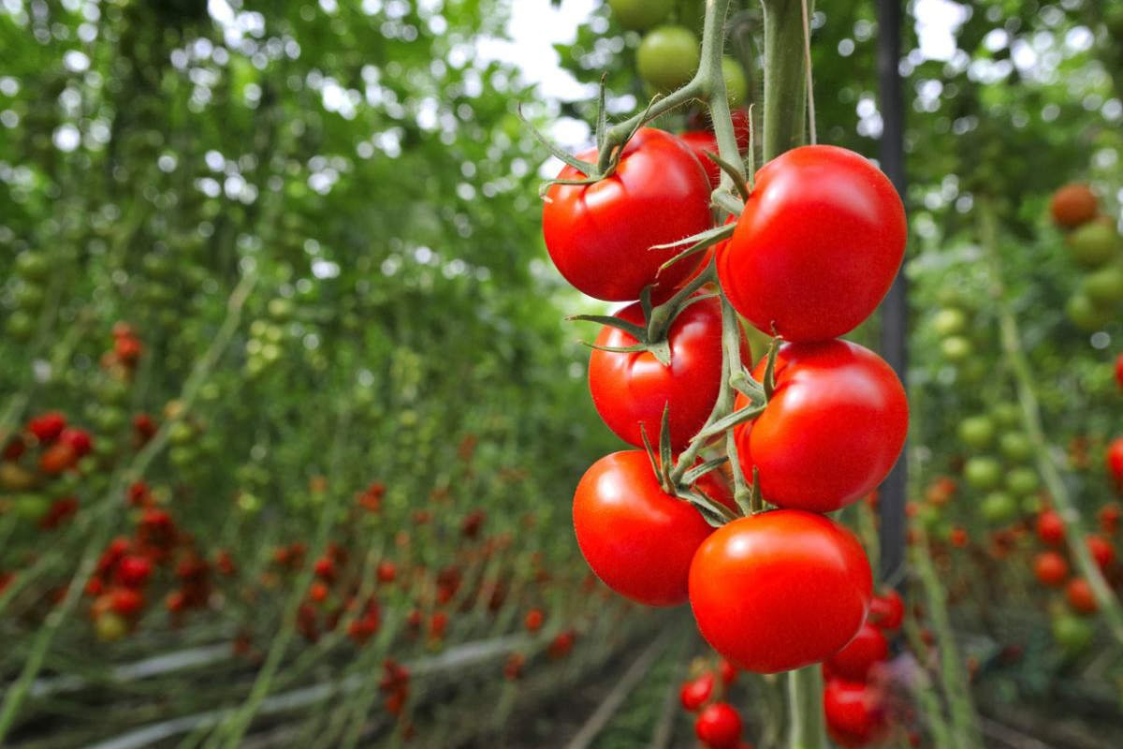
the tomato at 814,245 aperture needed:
6.8 cm
